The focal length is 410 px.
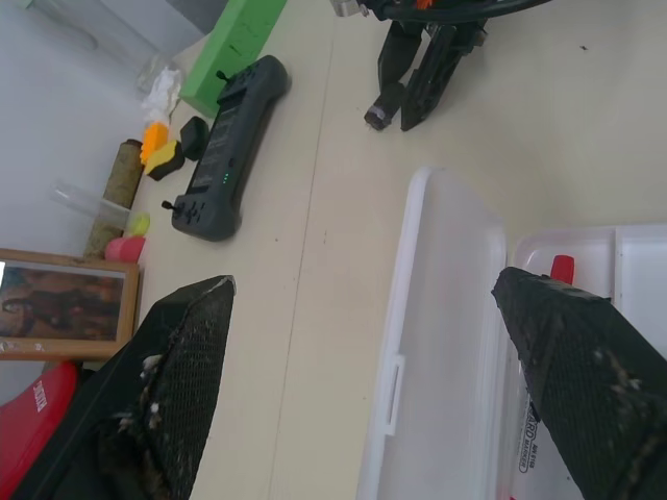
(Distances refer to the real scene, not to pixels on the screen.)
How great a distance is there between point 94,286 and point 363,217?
1.068ft

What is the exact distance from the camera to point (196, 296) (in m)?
0.08

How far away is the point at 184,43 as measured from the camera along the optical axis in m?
0.75

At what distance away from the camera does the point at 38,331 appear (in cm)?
40.3

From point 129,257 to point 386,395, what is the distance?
0.46 m

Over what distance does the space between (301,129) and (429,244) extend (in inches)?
10.82

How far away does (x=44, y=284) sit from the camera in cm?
43.1

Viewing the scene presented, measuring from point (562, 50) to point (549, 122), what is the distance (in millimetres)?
52

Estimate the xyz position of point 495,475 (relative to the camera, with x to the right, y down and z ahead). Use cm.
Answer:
(7.6, 10.4, 19.1)

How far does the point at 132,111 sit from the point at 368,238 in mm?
536

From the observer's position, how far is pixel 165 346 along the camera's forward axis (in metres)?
0.07

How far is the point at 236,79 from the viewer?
450 millimetres

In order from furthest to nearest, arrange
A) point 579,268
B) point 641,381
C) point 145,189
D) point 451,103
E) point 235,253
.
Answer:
point 145,189 → point 235,253 → point 451,103 → point 579,268 → point 641,381

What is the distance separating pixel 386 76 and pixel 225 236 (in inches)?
8.01

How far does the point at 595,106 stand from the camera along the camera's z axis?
0.752 feet

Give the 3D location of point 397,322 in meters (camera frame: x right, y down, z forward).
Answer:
(0.022, 0.024, 0.143)

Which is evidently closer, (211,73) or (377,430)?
(377,430)

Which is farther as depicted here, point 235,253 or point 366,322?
point 235,253

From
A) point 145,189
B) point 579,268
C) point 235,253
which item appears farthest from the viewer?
point 145,189

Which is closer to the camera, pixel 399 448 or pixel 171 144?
pixel 399 448

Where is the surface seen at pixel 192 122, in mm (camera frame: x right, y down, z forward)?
(-176, -166, 515)

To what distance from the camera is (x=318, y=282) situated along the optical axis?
1.027ft

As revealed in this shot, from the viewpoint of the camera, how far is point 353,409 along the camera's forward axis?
0.26 m
